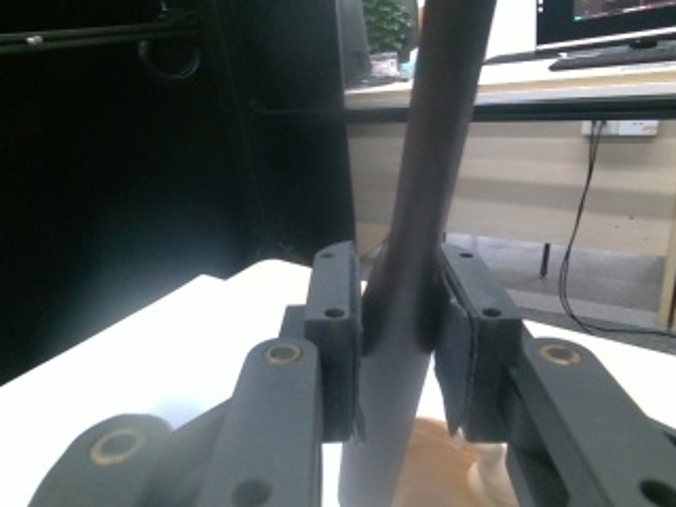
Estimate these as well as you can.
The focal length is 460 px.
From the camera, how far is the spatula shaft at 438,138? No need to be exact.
approx. 7 centimetres
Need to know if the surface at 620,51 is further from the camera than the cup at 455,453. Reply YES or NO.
YES
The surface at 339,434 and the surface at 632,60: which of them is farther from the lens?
the surface at 632,60
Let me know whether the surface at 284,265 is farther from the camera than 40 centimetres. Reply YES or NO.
YES
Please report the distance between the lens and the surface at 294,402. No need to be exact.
approx. 6 centimetres
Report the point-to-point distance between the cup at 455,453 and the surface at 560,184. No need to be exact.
approx. 127 centimetres
